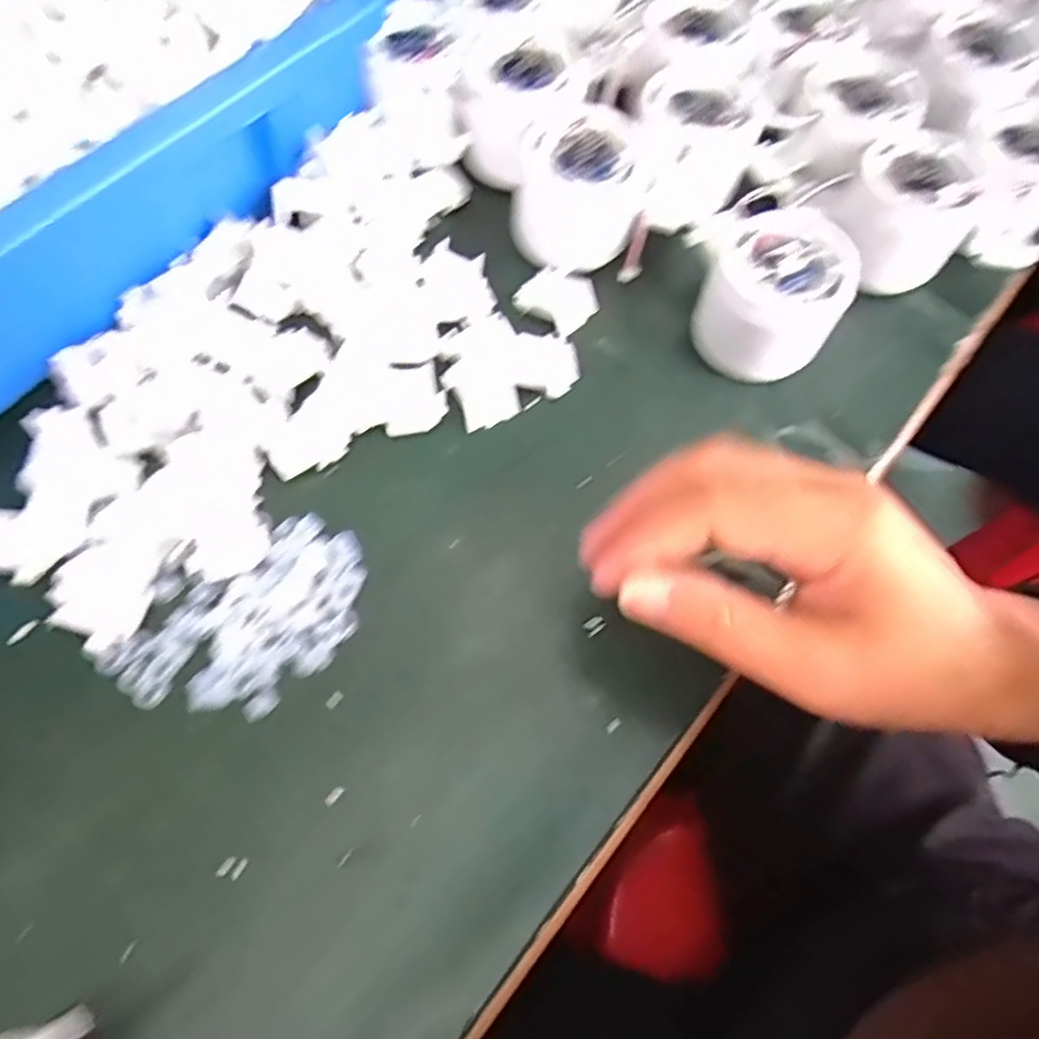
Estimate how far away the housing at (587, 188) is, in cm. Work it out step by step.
Edges: (579, 104), (578, 273)
Physical size: about 8.2 cm
Apparent size = sqrt((579 - 578)^2 + (273 - 104)^2) = 169 px
Focal length: about 700 px
Distance = focal length * physical size / apparent size = 700 * 8.2 / 169 = 34.0 cm
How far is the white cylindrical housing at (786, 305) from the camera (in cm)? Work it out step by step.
Edges: (824, 216), (718, 373)
Physical size: about 8.5 cm
Apparent size = sqrt((824 - 718)^2 + (373 - 216)^2) = 189 px
Distance = focal length * physical size / apparent size = 700 * 8.5 / 189 = 31.5 cm
